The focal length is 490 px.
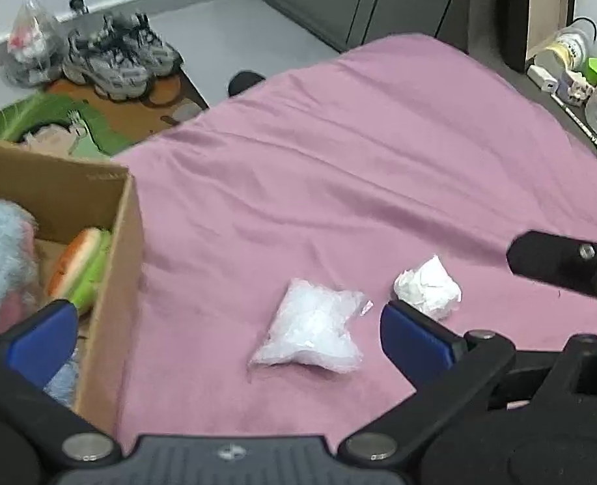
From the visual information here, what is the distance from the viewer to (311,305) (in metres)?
0.318

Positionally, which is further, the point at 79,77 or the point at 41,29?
the point at 79,77

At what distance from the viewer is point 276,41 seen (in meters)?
1.347

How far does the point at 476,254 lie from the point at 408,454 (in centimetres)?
35.2

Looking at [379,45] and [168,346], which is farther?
[379,45]

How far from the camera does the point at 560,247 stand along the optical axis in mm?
151

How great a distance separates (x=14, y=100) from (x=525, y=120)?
1080 mm

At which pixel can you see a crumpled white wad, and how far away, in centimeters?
(429, 286), 34.5 centimeters

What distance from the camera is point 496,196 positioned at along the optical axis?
1.424ft

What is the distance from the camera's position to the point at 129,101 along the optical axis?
1058 millimetres

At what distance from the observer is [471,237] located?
0.394 meters

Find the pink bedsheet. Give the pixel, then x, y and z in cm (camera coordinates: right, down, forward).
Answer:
(365,158), at (6.1, -7.4, 42.7)

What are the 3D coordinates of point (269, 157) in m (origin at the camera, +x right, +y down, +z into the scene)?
(-0.024, -0.072, 0.404)

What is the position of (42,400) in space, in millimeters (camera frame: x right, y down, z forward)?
(-40, 27, 68)

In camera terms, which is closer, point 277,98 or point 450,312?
point 450,312

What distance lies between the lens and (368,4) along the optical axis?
48.45 inches

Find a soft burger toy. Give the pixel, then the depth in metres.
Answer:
(83, 270), 0.263 metres

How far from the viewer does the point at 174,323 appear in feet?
1.029

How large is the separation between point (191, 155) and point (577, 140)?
47.5 centimetres

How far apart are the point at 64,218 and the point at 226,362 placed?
0.464 feet
